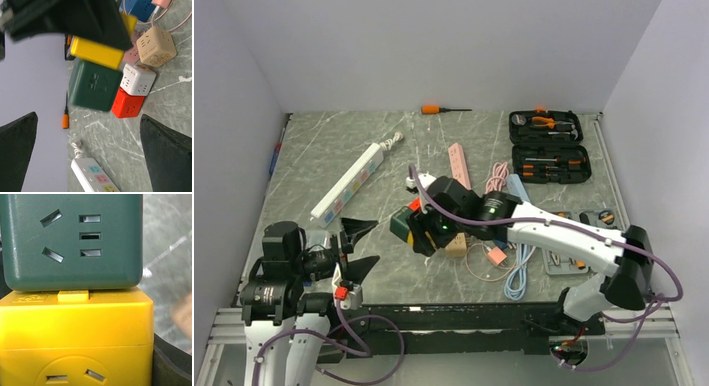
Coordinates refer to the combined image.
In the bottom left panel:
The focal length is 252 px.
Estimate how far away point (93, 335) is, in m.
0.09
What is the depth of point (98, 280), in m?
0.10
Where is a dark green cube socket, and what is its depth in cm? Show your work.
Position in the image: (71, 235)
Edge pixels: (0, 222), (142, 222)
Span in the image = 142 - 0 = 142 px
Actual span: about 5.3 cm
Distance from the camera = focal length * actual span / span in the image = 252 * 5.3 / 142 = 9.4 cm
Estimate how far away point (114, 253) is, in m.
0.09
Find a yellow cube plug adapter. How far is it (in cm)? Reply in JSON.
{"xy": [71, 368], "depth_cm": 9.0}
